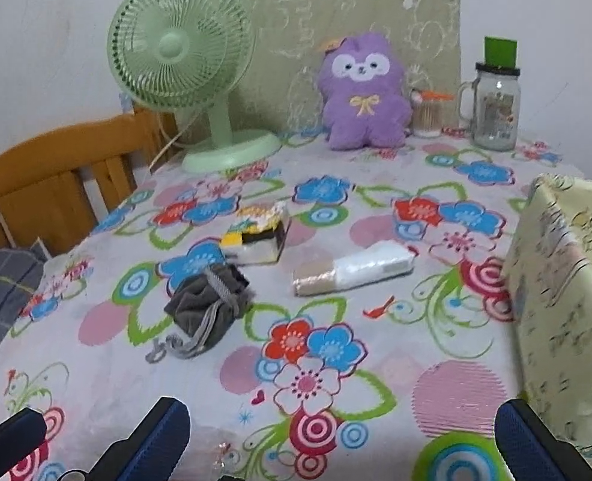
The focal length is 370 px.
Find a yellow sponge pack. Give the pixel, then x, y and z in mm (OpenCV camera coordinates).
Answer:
(257, 233), at (-33, -6, 324)

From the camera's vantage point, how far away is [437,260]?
0.295 meters

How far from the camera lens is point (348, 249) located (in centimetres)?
32.5

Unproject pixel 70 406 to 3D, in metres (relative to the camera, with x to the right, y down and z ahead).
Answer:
(-0.171, 0.112, 0.216)

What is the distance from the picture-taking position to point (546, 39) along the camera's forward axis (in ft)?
1.656

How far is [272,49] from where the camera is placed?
0.625 metres

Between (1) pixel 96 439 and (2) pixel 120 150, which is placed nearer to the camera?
(1) pixel 96 439

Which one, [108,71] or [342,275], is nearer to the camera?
[342,275]

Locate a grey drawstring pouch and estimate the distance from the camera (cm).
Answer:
(206, 302), 25.1 cm

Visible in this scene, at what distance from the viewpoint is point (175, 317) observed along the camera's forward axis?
0.804 ft

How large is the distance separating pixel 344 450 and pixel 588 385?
0.125 meters

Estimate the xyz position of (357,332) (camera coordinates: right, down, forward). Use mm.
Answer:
(41, 61, 240)

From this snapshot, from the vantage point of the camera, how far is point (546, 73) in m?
0.540

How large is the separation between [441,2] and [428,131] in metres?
0.254

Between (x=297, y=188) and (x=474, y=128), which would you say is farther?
(x=474, y=128)

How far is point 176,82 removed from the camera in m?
0.459

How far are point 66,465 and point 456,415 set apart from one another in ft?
0.809

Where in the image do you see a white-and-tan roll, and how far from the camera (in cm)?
(356,269), 27.4 cm

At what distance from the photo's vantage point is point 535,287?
16.7cm

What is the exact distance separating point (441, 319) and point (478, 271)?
67 mm
